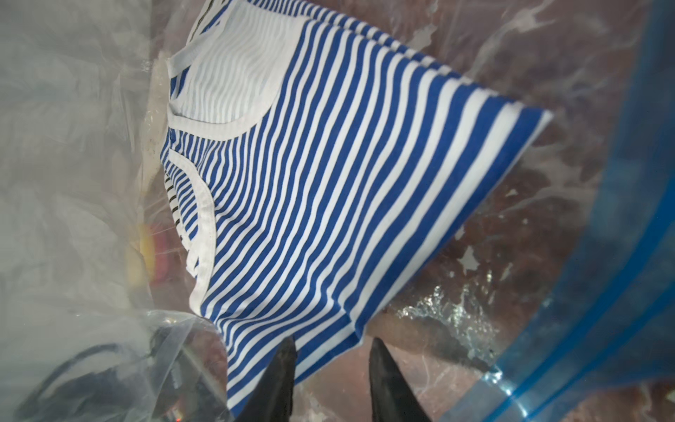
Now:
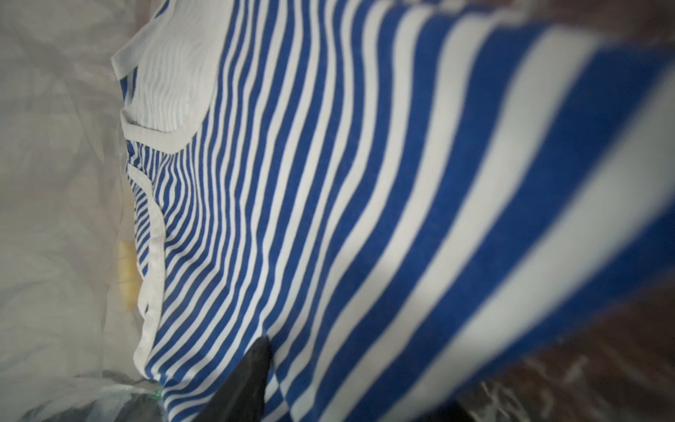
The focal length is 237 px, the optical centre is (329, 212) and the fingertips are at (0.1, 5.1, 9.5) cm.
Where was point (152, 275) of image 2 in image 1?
[203, 236]
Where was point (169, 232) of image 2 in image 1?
[217, 203]
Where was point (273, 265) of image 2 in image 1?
[320, 215]
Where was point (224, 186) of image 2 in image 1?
[277, 164]
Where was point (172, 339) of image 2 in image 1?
[224, 282]
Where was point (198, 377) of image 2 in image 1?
[250, 307]
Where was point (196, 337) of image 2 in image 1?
[246, 280]
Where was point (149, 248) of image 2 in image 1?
[198, 215]
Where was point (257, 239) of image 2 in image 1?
[307, 198]
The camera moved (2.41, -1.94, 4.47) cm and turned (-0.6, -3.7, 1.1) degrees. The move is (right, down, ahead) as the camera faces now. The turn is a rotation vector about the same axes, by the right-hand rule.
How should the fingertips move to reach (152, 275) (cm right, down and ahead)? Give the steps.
Same point in image 1: (203, 236)
Lens distortion: small
Without the rotation = (203, 236) rotated by (0.6, 3.7, -1.1) degrees = (223, 235)
Shift in x = 223 − 152 = 71 px
Pixels from centre = 223 − 329 = -106 px
Depth = (focal length × move right − pixels from centre × move ahead) / shift = (237 × 2.41 − (-106) × 4.47) / 71 = (571.17 − (-473.82)) / 71 = 1044.99 / 71 = 14.7 cm
Right of the camera ≈ -11.0 cm
Down from the camera ≈ 3.6 cm
From the fingertips = (right, down, depth) − fingertips = (-11.0, 3.6, 14.7) − (0.1, 5.1, 9.5) = (-11.1, -1.5, 5.2) cm
Would the fingertips close on that exact spot? no
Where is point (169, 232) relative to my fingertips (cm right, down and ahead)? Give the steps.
Same point in image 1: (217, 203)
Lens distortion: small
Without the rotation = (217, 203) rotated by (0.6, 3.7, -1.1) degrees = (235, 203)
Shift in x = 235 − 169 = 66 px
Pixels from centre = 235 − 329 = -94 px
Depth = (focal length × move right − pixels from centre × move ahead) / shift = (237 × 2.41 − (-94) × 4.47) / 66 = (571.17 − (-420.18)) / 66 = 991.35 / 66 = 15.0 cm
Right of the camera = (x − centre x) × depth / focal length = (169 − 329) × 15.0 / 237 = -10.1 cm
Down from the camera = (y − centre y) × depth / focal length = (232 − 212) × 15.0 / 237 = 1.3 cm
From the fingertips = (right, down, depth) − fingertips = (-10.1, 1.3, 15.0) − (0.1, 5.1, 9.5) = (-10.2, -3.8, 5.5) cm
Would the fingertips close on that exact spot? no
